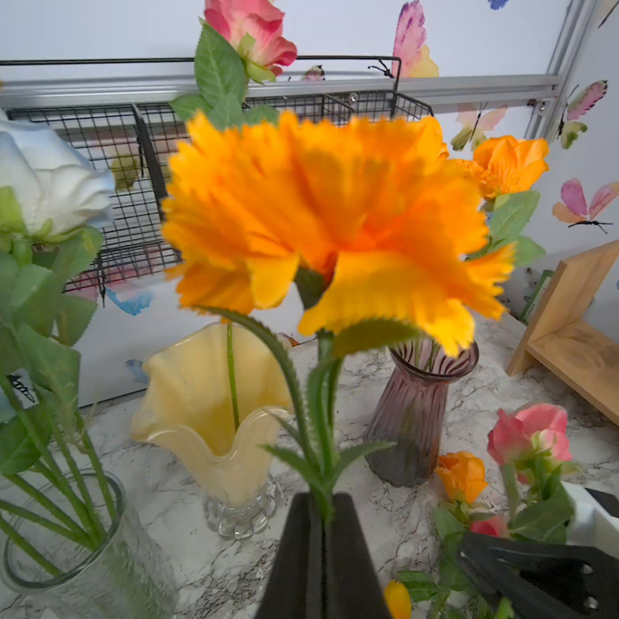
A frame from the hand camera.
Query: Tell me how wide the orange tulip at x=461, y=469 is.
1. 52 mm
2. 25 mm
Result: 1. 52 mm
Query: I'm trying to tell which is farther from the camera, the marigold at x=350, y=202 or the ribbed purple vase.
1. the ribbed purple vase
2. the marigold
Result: 1. the ribbed purple vase
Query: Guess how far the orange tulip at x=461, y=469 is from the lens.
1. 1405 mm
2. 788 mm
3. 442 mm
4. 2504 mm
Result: 3. 442 mm
